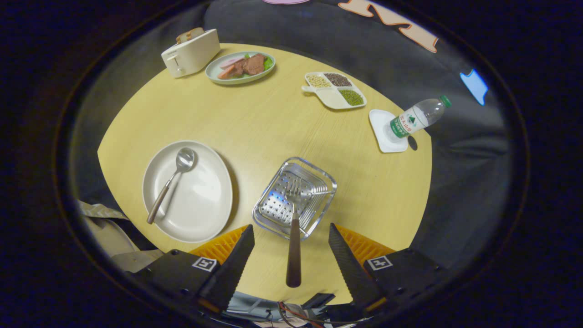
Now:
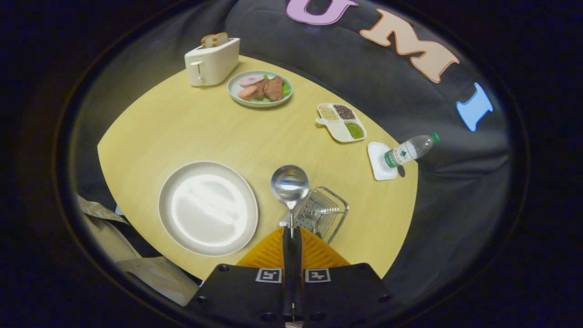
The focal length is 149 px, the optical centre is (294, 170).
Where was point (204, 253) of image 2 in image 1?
[184, 239]
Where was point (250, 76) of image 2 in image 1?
[231, 58]
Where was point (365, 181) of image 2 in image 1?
[368, 154]
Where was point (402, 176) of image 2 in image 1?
[414, 148]
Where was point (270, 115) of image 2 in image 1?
[250, 90]
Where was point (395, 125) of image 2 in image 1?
[399, 94]
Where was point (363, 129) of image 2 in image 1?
[361, 95]
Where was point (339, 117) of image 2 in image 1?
[331, 84]
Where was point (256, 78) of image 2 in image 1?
[236, 59]
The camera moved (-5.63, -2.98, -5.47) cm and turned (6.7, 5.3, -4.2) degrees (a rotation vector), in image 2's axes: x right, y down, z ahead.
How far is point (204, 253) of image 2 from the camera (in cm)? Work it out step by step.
Same point in image 1: (184, 239)
Lens distortion: too large to triangulate
Estimated depth ≈ 20.2 cm
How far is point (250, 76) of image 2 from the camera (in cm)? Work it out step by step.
Same point in image 1: (231, 58)
Lens distortion: too large to triangulate
Estimated depth ≈ 40.8 cm
